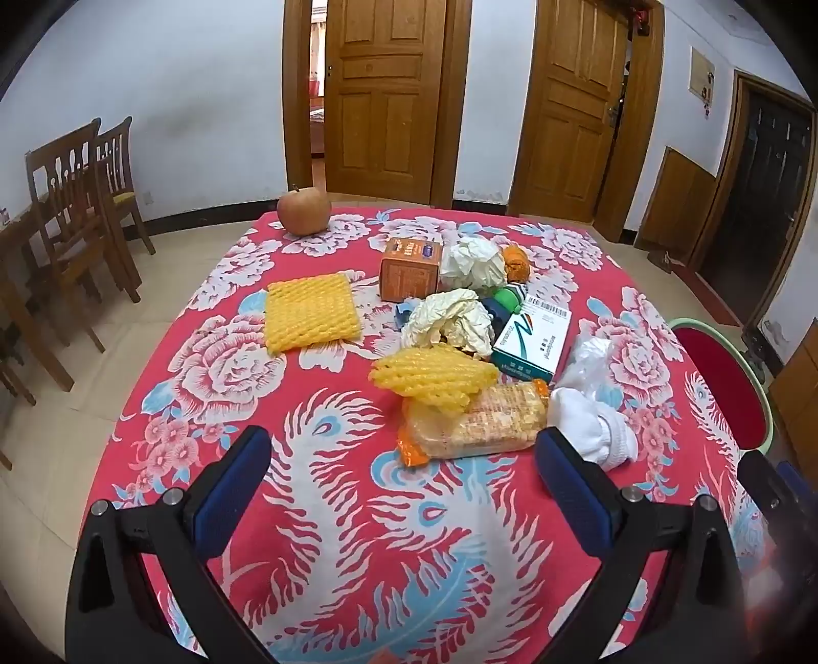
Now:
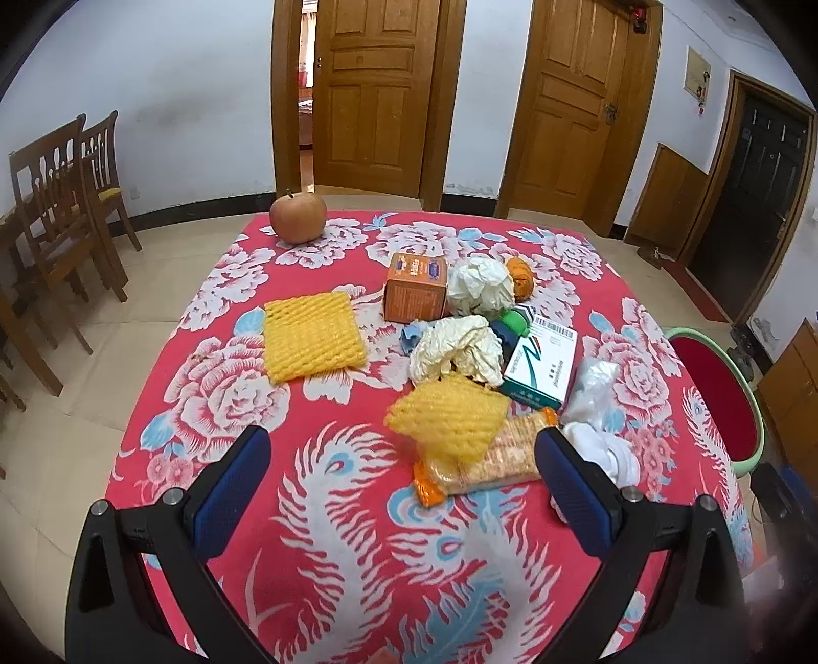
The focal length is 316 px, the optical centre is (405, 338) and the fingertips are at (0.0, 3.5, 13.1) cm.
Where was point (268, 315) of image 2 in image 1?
[270, 294]
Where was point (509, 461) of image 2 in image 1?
[495, 425]
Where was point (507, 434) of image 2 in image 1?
[494, 399]
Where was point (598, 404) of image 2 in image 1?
[590, 376]
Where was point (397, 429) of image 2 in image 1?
[380, 384]
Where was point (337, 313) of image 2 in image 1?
[335, 292]
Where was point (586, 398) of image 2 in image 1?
[577, 369]
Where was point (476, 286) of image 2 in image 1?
[466, 263]
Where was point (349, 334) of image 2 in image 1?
[344, 309]
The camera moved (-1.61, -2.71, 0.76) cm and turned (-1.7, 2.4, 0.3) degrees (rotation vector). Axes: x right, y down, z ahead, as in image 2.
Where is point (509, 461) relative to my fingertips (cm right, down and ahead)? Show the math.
Same point in image 1: (495, 425)
Lens distortion: too large to triangulate
Depth ~ 16.5 cm
Right of the camera ~ 6.0 cm
Down from the camera ~ 7.1 cm
Offset = (right, down, depth) - fingertips = (6.0, 7.1, 16.5) - (0.0, 3.5, 13.1) = (6.0, 3.6, 3.4) cm
If I closed now, would that point be between the fingertips? no
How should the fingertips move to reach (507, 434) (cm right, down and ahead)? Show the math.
Same point in image 1: (494, 399)
Lens distortion: too large to triangulate
Depth ~ 17.7 cm
Right of the camera ~ 6.2 cm
Down from the camera ~ 5.8 cm
Offset = (right, down, depth) - fingertips = (6.2, 5.8, 17.7) - (0.0, 3.5, 13.1) = (6.2, 2.3, 4.6) cm
If I closed now, would that point be between the fingertips? no
